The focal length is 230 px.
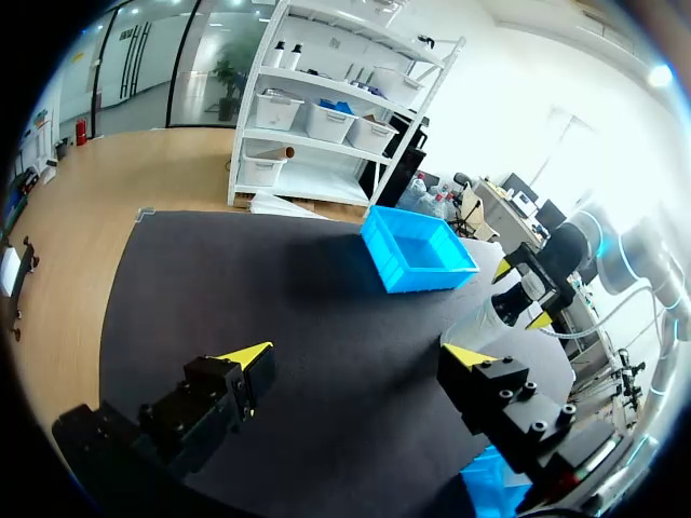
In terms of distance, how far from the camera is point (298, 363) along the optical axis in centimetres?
25.6

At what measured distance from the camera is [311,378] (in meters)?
0.249

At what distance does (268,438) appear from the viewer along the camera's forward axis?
17.8cm

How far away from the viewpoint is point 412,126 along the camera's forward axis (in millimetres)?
1323

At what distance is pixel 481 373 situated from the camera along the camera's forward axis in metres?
0.066

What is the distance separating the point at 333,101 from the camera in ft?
4.430

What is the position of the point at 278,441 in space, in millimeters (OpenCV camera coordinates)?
(-84, 194, 180)

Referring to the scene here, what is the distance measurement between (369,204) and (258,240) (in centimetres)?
152.9

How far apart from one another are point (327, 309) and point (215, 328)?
0.162 m

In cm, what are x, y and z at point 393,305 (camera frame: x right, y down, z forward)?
(6.6, 7.3, 38.5)

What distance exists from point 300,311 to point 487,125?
8.355 feet

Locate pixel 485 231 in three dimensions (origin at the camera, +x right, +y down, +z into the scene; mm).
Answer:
(1085, -268, 1672)

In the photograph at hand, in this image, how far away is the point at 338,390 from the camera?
0.252m

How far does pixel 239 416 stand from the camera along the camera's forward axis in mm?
62

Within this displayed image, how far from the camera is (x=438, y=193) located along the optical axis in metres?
1.783

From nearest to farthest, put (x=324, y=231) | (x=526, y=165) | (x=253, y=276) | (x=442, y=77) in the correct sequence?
(x=253, y=276)
(x=324, y=231)
(x=442, y=77)
(x=526, y=165)

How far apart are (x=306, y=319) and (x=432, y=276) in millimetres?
236

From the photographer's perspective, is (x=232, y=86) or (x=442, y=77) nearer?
(x=442, y=77)

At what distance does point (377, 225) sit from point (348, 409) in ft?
1.019

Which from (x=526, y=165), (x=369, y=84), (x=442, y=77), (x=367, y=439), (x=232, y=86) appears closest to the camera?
(x=367, y=439)

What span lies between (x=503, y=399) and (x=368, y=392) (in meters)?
0.250

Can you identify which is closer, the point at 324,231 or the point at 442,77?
the point at 324,231

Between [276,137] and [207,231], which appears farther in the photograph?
[276,137]
